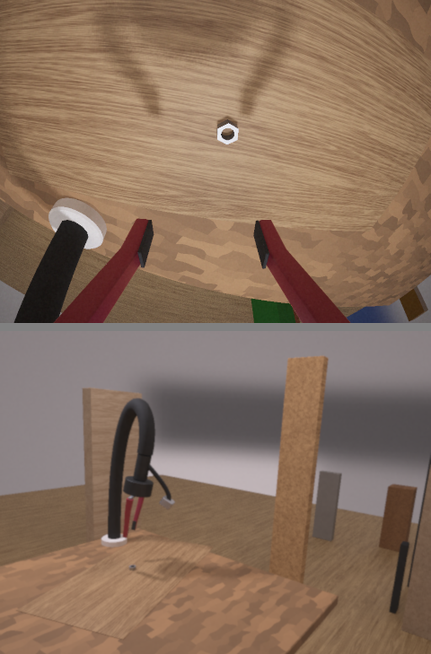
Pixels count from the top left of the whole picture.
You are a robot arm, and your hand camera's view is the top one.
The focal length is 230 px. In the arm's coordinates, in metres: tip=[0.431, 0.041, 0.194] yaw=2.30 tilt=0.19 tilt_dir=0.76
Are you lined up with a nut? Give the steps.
Nut: at (227, 137)
Spot straight below the gripper: (203, 146)
Gap right in the picture ~ 0.023 m
Gap up in the picture ~ 0.013 m
Picture right, in the arm's axes = (cos(yaw), sin(yaw)) = (cos(2.30), sin(2.30)) = (-0.666, 0.746)
Picture up, in the arm's axes = (-sin(yaw), cos(yaw)) = (-0.746, -0.666)
Move = gap right * picture right + gap up * picture up = 0.023 * (-0.666, 0.746) + 0.013 * (-0.746, -0.666) = (-0.025, 0.008) m
Target = tip + move = (0.431, 0.041) + (-0.025, 0.008) = (0.406, 0.049) m
Distance to move = sqrt((-0.025)**2 + 0.008**2) = 0.026 m
Lined up (within 0.02 m)? 0.026 >= 0.02, so no
